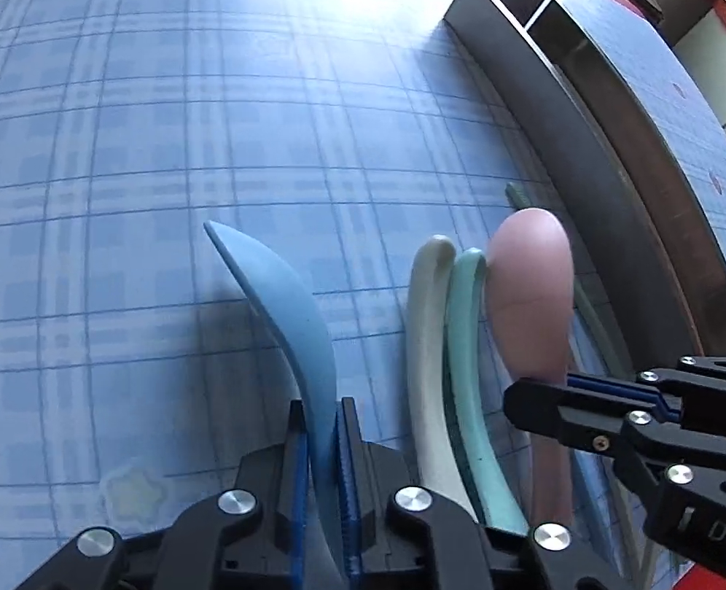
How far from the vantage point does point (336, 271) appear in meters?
0.151

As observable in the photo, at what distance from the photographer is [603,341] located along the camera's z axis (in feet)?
0.607

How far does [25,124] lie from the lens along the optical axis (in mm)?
126

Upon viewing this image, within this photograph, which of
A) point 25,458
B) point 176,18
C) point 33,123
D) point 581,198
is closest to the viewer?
point 25,458

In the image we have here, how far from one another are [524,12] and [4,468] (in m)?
0.370

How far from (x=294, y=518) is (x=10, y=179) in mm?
145

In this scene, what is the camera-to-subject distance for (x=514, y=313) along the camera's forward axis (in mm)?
143

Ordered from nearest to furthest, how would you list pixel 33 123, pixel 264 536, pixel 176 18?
pixel 264 536, pixel 33 123, pixel 176 18

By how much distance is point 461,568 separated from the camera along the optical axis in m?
0.061

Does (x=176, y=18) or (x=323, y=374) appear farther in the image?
(x=176, y=18)

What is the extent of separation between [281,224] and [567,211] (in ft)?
0.490

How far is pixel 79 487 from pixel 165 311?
5.9 centimetres

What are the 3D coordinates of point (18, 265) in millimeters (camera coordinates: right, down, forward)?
(-108, -10, 111)

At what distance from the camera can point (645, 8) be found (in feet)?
3.000

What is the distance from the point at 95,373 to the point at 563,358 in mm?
146

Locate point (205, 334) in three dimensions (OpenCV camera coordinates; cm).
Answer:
(-4.7, 1.2, 12.7)

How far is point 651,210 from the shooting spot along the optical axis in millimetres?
239

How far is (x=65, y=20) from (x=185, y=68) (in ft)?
0.247

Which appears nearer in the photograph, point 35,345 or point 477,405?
point 35,345

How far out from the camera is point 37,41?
0.139 m

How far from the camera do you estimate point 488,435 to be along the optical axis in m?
0.142

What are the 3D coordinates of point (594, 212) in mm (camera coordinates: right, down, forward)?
(114, -40, 196)

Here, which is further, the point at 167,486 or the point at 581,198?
the point at 581,198
